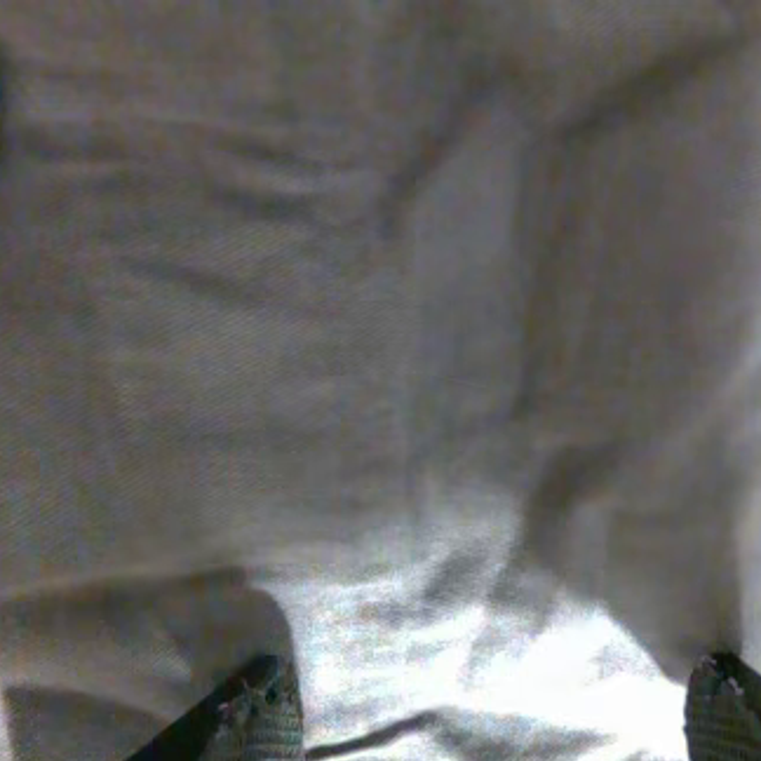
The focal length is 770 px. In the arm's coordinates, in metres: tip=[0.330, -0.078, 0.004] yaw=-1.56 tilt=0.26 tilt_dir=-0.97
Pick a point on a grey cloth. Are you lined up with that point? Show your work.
Grey cloth: at (473, 348)
Where the gripper would land: (475, 651)
Offset right in the picture ≈ 0.000 m
Offset up in the picture ≈ 0.041 m
Picture right, in the arm's axes = (cos(yaw), sin(yaw)) = (cos(-1.56), sin(-1.56)) = (0.011, -1.000)
Picture up, in the arm's axes = (-sin(yaw), cos(yaw)) = (1.000, 0.011)
Move = offset right * picture right + offset up * picture up = 0.000 * (0.011, -1.000) + 0.041 * (1.000, 0.011) = (0.041, 0.000) m
Goal = tip + move = (0.330, -0.078) + (0.041, 0.000) = (0.371, -0.078) m
Distance to move = sqrt(0.041^2 + 0.000^2) = 0.041 m
Lined up (within 0.02 m)? 0.041 >= 0.02, so no
